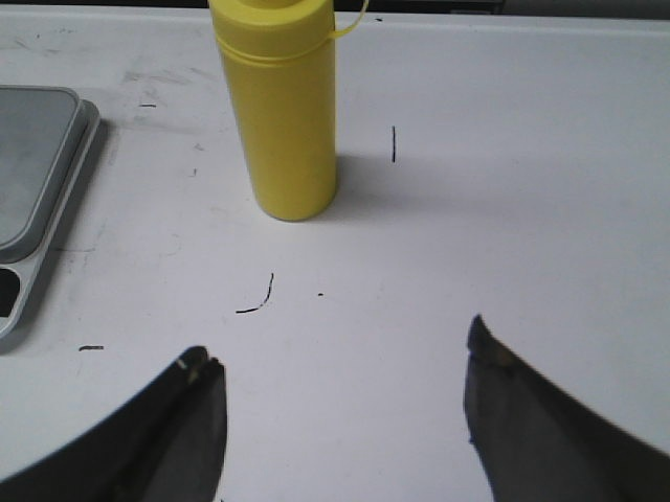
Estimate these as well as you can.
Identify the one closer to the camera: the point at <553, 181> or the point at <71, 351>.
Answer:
the point at <71, 351>
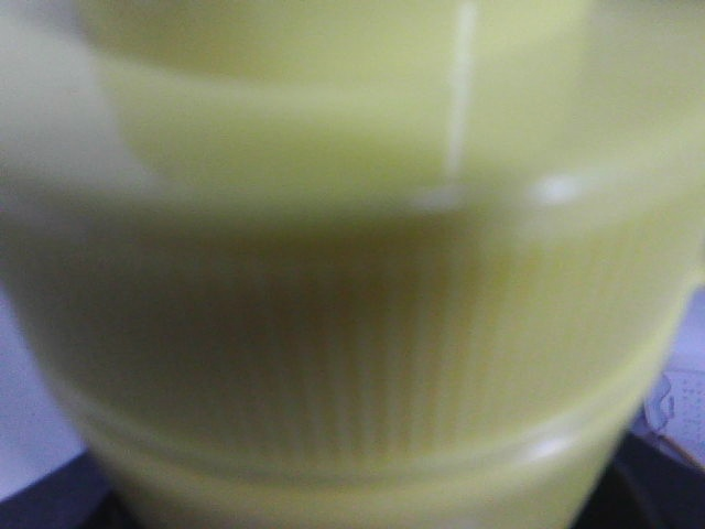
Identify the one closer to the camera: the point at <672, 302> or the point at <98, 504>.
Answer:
the point at <98, 504>
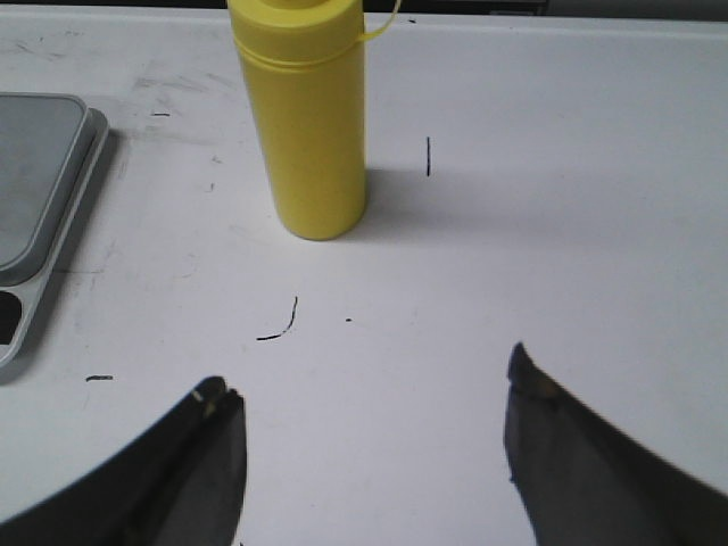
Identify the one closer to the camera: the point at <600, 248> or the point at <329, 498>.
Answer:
the point at <329, 498>
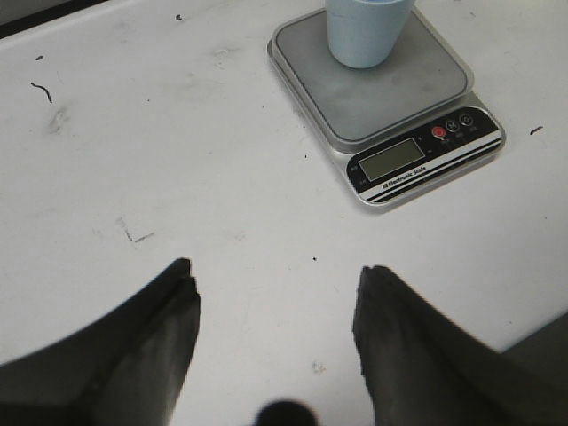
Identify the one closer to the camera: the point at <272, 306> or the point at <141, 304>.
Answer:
the point at <141, 304>
